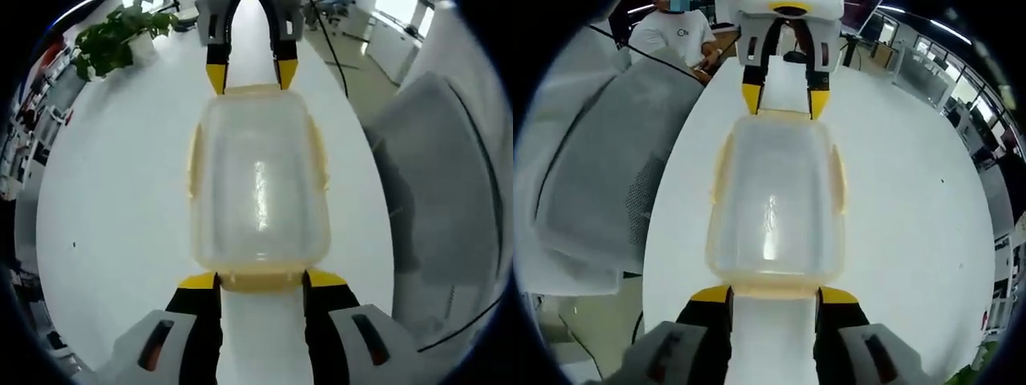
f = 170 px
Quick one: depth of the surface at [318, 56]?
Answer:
Around 302 mm.
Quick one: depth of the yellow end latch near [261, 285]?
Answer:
Around 111 mm.
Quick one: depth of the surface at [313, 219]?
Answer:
Around 183 mm.
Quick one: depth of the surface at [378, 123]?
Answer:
Around 215 mm.
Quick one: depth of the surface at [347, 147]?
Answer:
Around 224 mm.
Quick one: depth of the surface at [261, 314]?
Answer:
Around 165 mm.
